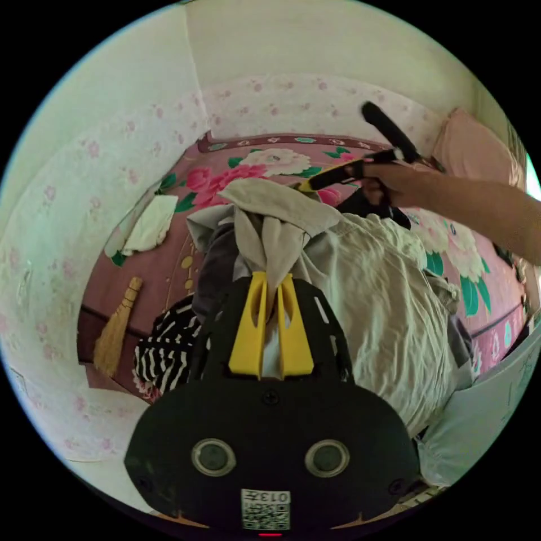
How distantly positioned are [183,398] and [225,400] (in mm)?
16

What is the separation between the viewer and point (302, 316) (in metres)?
0.085

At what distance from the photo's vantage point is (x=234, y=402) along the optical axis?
4.4 centimetres

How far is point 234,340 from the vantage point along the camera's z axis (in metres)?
0.072

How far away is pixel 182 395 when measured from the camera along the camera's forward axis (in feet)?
0.142

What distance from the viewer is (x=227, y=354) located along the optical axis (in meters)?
0.066

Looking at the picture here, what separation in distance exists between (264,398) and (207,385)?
0.072 ft

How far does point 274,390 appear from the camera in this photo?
0.158ft

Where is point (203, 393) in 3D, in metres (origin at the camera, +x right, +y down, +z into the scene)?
(-0.026, 0.044, 0.045)

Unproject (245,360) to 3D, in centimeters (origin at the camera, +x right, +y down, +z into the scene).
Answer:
(-1.2, 3.8, 6.4)

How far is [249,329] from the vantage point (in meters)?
0.077

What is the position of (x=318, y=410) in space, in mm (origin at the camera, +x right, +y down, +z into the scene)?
(16, 46, 41)

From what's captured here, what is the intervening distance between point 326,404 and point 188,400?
5.0 centimetres

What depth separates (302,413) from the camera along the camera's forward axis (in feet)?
0.134

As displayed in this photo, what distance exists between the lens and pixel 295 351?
6.8 centimetres
